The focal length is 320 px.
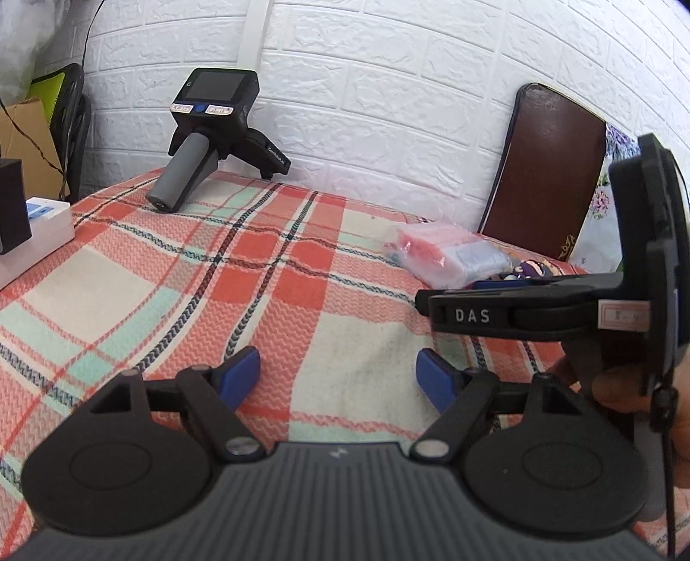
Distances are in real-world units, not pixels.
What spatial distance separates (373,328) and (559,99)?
1.451 feet

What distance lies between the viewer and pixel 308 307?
204 mm

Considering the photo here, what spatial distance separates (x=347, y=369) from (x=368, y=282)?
3.64 inches

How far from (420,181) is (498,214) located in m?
0.128

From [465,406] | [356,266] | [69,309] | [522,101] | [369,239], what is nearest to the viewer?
[465,406]

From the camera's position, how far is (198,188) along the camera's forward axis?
0.347 metres

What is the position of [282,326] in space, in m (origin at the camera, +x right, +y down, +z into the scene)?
(-0.032, 0.027, 0.185)

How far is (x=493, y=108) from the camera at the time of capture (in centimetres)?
37.2

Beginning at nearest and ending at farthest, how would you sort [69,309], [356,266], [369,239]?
[69,309], [356,266], [369,239]

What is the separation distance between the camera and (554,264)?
39.4cm

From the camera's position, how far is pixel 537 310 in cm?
11.7

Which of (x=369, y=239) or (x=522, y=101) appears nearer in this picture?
(x=369, y=239)

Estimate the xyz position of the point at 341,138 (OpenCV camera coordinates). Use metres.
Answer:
(0.007, -0.195, 0.419)

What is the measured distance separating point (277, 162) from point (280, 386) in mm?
311

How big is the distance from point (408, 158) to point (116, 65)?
1.699 feet

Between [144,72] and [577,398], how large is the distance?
0.609 meters

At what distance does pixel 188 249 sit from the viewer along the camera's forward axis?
0.775 feet

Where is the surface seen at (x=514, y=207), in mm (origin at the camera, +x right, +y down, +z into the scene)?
(265, -106, 420)

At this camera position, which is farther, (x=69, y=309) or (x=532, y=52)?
(x=532, y=52)

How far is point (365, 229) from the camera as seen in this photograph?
13.20 inches

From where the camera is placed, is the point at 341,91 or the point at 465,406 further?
the point at 341,91

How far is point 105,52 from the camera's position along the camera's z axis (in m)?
0.344

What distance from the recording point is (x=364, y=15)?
32.7 centimetres
